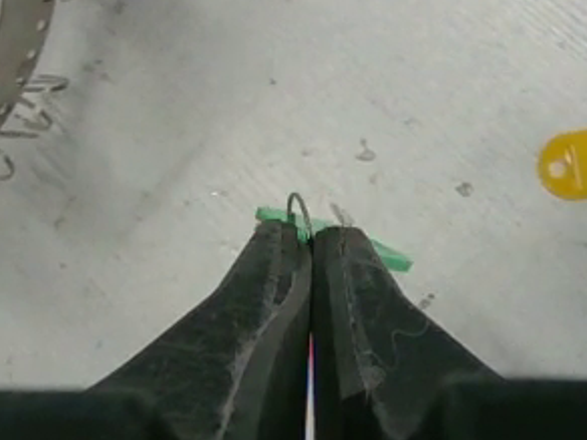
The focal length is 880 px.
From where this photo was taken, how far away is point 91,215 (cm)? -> 34.8
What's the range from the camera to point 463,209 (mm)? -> 300
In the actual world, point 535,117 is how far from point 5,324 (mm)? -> 224
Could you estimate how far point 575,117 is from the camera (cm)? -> 28.7
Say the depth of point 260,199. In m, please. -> 0.324
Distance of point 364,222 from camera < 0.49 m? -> yes
